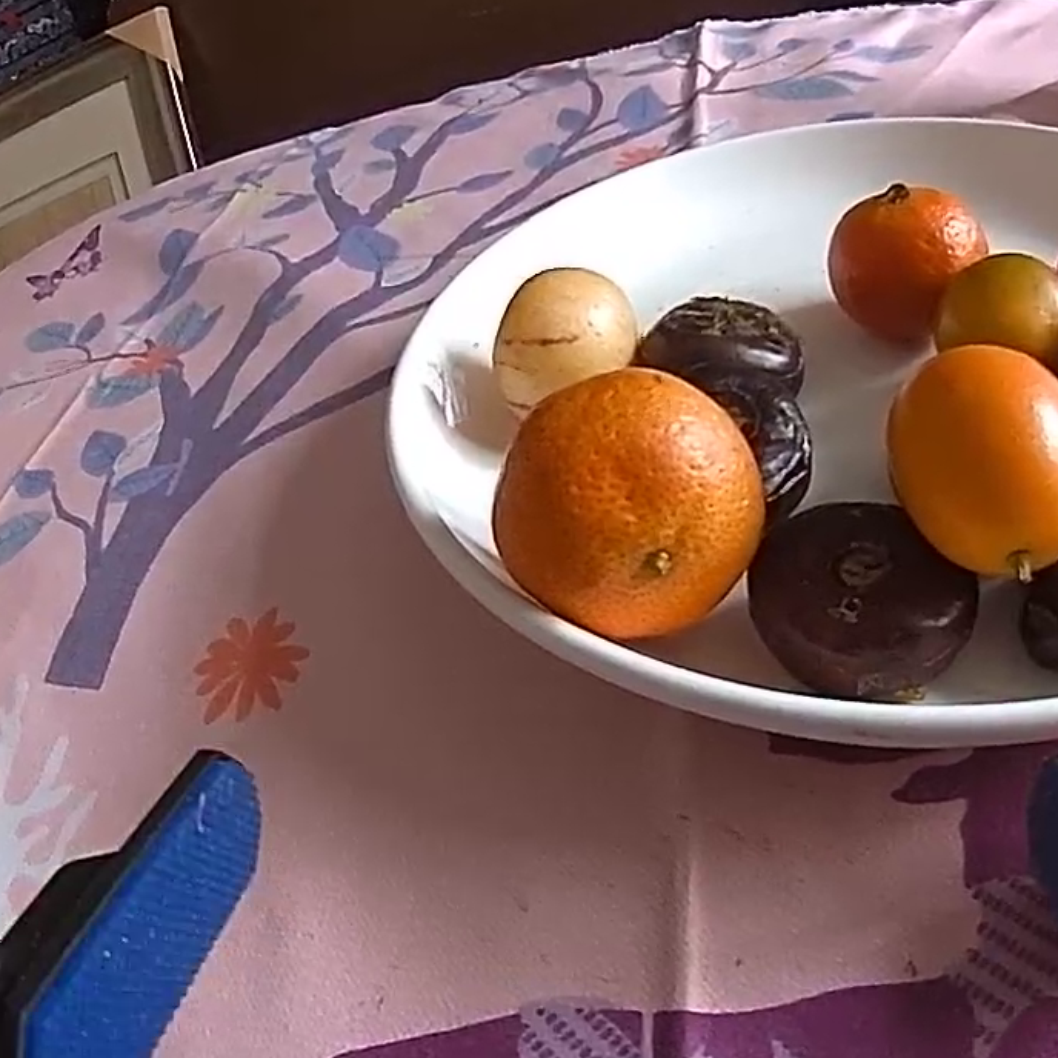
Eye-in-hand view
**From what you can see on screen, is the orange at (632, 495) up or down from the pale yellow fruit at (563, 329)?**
Down

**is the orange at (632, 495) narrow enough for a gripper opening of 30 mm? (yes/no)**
No

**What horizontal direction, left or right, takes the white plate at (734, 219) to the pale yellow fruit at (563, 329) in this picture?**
Left

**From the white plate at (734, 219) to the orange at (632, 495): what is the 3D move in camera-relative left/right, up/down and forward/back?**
Left: 32 mm, down: 93 mm, back: 157 mm

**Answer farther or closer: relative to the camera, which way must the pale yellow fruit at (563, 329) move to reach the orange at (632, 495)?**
Closer

